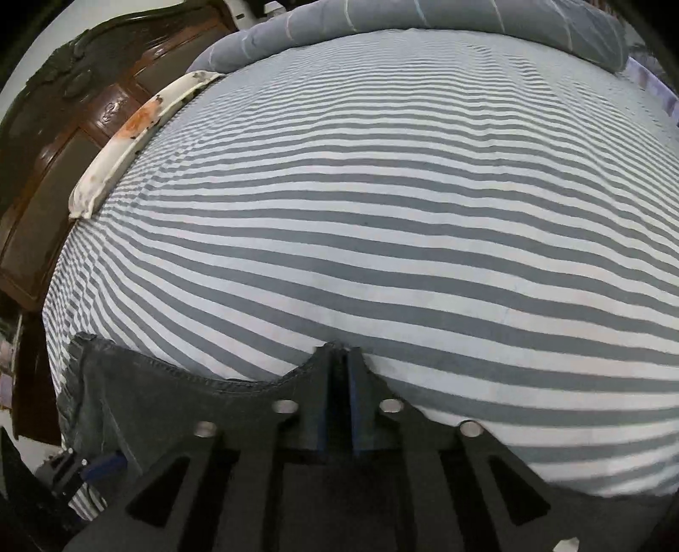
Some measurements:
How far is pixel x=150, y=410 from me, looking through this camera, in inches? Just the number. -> 5.6
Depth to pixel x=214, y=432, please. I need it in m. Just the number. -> 0.065
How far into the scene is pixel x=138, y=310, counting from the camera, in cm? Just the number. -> 20.6
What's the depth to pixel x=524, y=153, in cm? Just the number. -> 14.6
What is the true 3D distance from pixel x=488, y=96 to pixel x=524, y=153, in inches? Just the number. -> 4.2
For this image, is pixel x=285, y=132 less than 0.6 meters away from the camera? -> Yes
